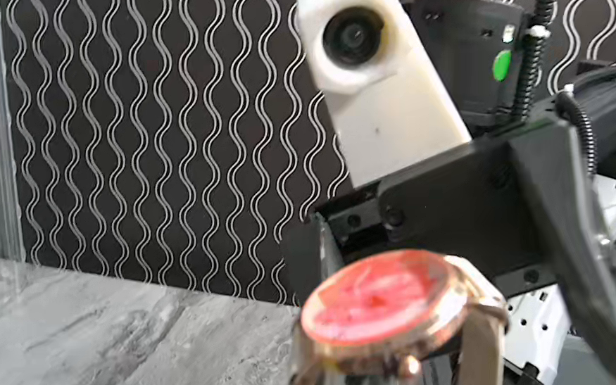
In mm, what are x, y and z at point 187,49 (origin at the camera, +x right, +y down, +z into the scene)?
(-186, -208, 722)

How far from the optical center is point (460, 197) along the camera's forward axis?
17.2 cm

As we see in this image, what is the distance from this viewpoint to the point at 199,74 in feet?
2.406

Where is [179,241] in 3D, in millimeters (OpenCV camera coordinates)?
(-229, 78, 839)

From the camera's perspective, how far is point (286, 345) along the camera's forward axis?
27.78 inches

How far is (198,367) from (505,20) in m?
0.567

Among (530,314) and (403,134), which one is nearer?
(403,134)

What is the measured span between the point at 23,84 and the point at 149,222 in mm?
297

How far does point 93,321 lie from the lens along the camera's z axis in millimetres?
709

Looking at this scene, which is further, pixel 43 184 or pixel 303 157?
pixel 43 184

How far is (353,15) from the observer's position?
0.155 meters

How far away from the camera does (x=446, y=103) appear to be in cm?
17.1

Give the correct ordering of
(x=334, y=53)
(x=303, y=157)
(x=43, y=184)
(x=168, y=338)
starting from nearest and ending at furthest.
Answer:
(x=334, y=53), (x=168, y=338), (x=303, y=157), (x=43, y=184)

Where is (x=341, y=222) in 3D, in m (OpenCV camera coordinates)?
(0.014, 0.011, 0.195)

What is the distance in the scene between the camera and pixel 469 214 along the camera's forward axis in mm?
175

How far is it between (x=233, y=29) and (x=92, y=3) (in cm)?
22.7

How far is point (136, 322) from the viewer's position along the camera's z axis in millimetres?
715

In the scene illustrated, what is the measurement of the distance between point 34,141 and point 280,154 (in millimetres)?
434

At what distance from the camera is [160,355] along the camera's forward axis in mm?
658

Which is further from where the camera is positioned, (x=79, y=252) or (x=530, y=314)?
(x=79, y=252)

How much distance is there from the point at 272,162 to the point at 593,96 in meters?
0.466

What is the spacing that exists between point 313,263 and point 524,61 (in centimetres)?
13.2

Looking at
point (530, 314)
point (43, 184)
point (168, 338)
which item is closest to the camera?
point (530, 314)
